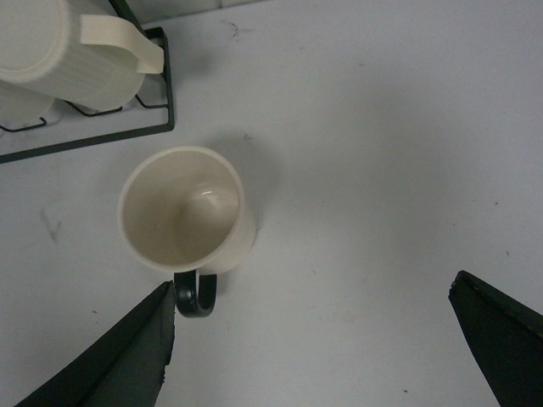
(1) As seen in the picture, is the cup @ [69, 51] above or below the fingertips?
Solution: above
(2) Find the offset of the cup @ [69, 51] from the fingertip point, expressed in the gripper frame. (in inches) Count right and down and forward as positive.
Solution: [-5.3, -2.0, 5.9]
